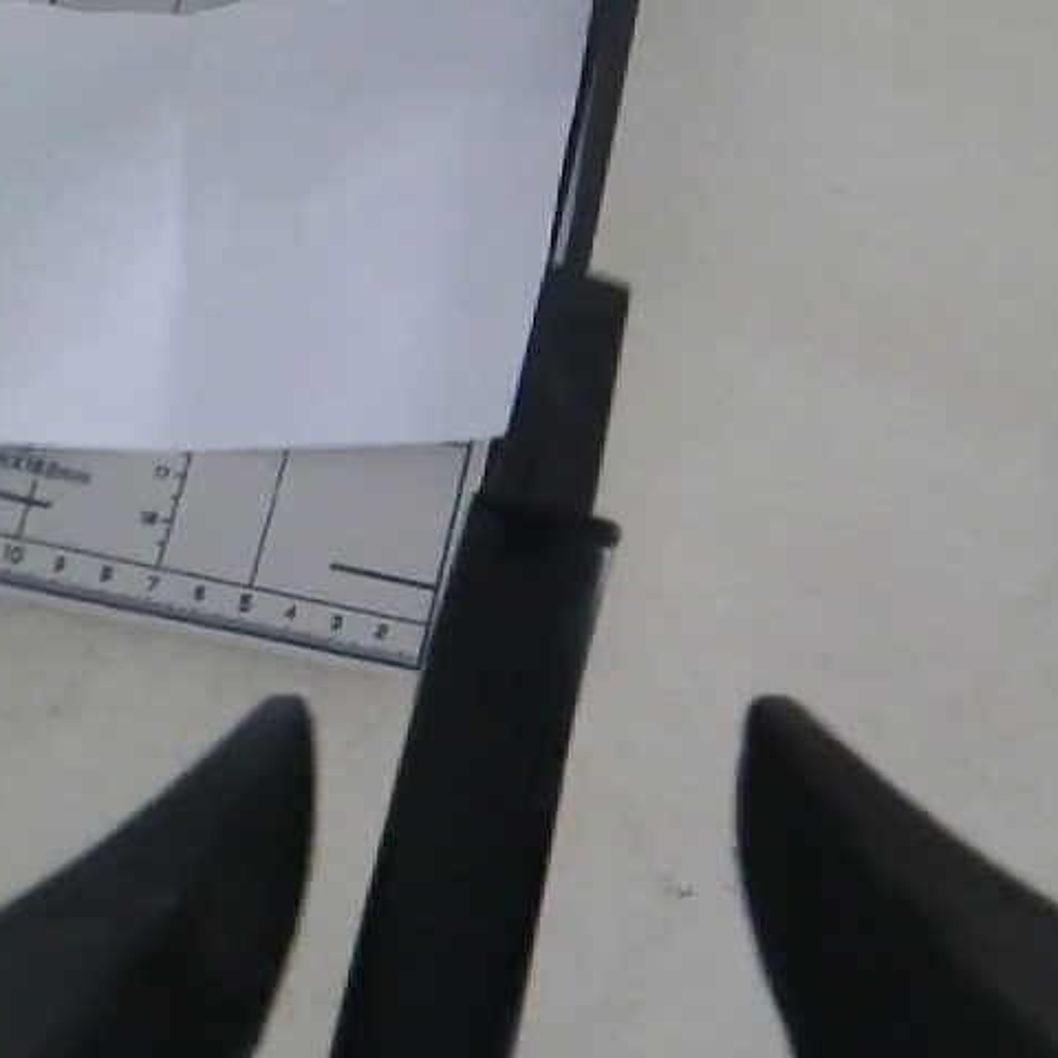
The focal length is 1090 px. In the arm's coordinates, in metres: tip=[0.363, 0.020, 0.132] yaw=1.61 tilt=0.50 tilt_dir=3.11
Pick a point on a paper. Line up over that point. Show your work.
Paper: at (247, 225)
Spot straight below the gripper: (525, 769)
Error right in the image ≈ -0.059 m
Error up in the image ≈ 0.109 m
Image right, in the arm's axes = (cos(yaw), sin(yaw)) = (cos(1.61), sin(1.61)) = (-0.039, 0.999)
Image up, in the arm's axes = (-sin(yaw), cos(yaw)) = (-0.999, -0.039)
Move = error right × image right + error up × image up = -0.059 × (-0.039, 0.999) + 0.109 × (-0.999, -0.039) = (-0.107, -0.063) m
New position = tip + move = (0.363, 0.020) + (-0.107, -0.063) = (0.256, -0.043) m
Distance to move = √((-0.107)² + (-0.063)²) = 0.124 m
Already lined up (within 0.02 m)? 0.124 ≥ 0.02, so no
